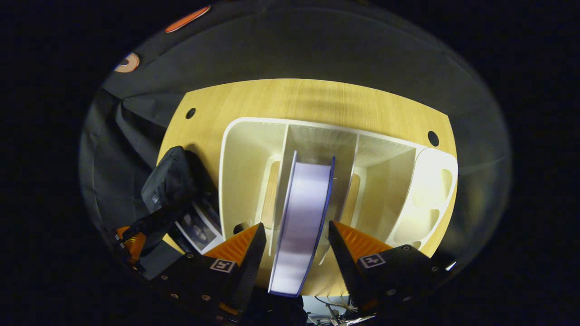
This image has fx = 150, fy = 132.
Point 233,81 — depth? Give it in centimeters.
38.3cm

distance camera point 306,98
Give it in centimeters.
33.6cm

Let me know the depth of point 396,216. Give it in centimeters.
14.7cm

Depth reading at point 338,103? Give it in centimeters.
31.8cm

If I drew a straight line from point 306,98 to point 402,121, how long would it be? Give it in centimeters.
26.7cm

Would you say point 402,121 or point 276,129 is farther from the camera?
point 402,121

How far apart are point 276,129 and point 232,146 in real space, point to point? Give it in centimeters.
6.9cm

